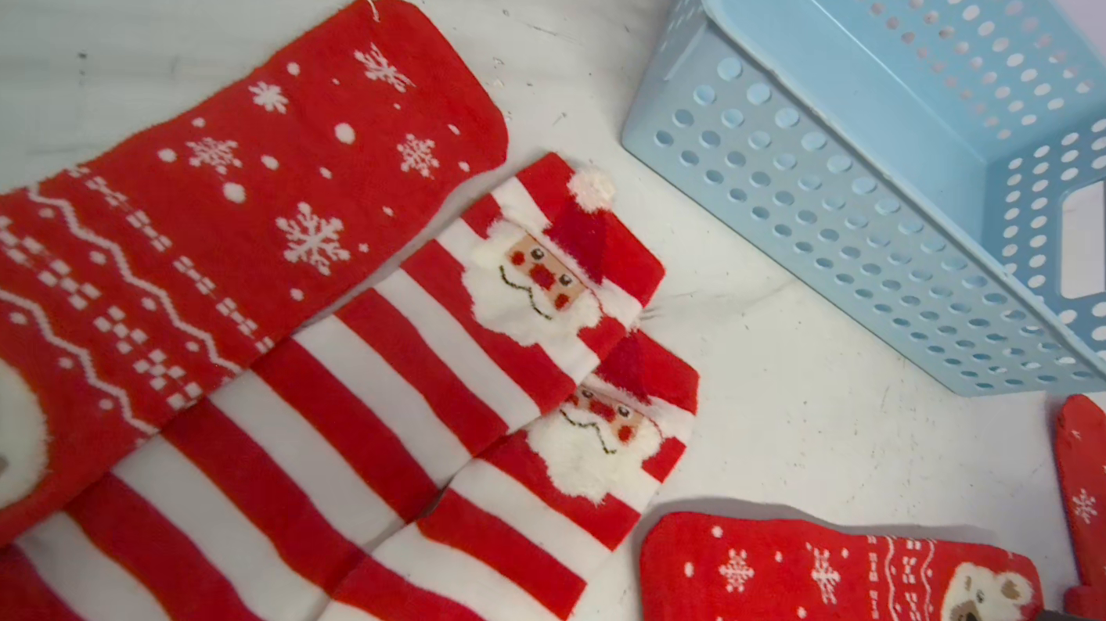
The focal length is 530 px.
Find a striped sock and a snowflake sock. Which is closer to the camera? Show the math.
Striped sock: at (478, 577), depth ≈ 18.3 cm
Snowflake sock: at (92, 297), depth ≈ 15.8 cm
Comparison: 15.8 < 18.3
Closer to the camera: snowflake sock
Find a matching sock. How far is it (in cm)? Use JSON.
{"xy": [160, 594], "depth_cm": 15.2}
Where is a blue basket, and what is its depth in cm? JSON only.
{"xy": [880, 105], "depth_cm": 35.8}
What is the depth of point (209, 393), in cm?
16.6
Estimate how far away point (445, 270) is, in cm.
20.7
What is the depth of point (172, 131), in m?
0.18
